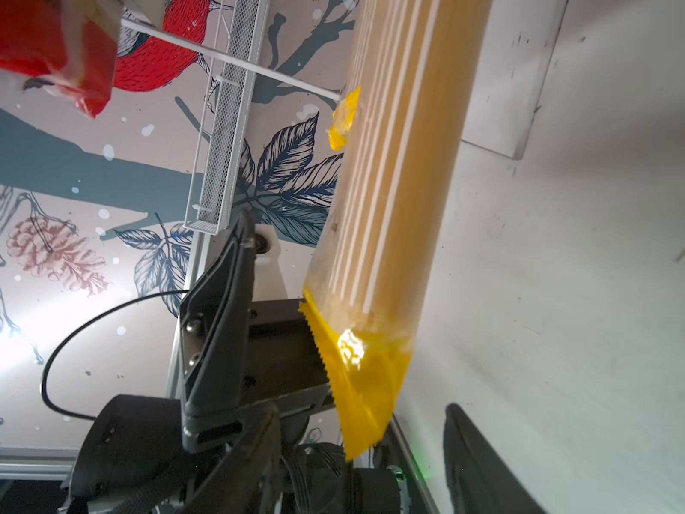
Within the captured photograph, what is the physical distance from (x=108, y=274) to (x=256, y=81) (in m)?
0.44

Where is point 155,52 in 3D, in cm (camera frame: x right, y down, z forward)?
(-32.5, -33.4, 52.2)

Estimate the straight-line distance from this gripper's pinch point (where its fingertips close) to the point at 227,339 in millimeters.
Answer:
64

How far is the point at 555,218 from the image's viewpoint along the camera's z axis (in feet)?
0.74

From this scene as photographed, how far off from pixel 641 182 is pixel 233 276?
0.805ft

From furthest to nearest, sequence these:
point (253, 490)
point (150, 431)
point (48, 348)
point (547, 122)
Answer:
point (48, 348)
point (547, 122)
point (150, 431)
point (253, 490)

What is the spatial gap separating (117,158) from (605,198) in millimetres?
697

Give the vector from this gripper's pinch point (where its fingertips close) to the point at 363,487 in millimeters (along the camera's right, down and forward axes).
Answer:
(21, 206, 249)

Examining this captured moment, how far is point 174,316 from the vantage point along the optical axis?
23.71 inches

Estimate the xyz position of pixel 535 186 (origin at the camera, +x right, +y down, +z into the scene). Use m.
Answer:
(0.178, -0.061, 0.252)

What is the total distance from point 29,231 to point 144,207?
0.612 feet

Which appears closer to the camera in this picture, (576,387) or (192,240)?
(576,387)

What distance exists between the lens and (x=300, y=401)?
0.15 m

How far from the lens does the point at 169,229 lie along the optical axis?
1.889ft

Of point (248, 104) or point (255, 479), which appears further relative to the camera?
point (248, 104)

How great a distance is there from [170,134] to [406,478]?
0.64 meters

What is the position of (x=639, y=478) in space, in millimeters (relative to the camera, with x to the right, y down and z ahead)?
(161, 113, 147)

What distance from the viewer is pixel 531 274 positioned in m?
0.24

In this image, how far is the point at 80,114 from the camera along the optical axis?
52.5cm

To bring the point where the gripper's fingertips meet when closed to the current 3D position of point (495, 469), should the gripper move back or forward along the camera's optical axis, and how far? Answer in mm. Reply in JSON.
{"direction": "back", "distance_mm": 30}

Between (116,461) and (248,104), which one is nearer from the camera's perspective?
(116,461)

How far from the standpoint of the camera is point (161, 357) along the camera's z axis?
2.008 feet

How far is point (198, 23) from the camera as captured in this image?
521 mm

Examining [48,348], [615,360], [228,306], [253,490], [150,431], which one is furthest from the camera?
[48,348]

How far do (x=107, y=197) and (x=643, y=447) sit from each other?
0.74m

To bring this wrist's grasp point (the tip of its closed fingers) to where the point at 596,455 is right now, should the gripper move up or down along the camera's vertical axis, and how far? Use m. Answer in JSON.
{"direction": "down", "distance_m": 0.066}

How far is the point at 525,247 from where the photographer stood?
0.822 feet
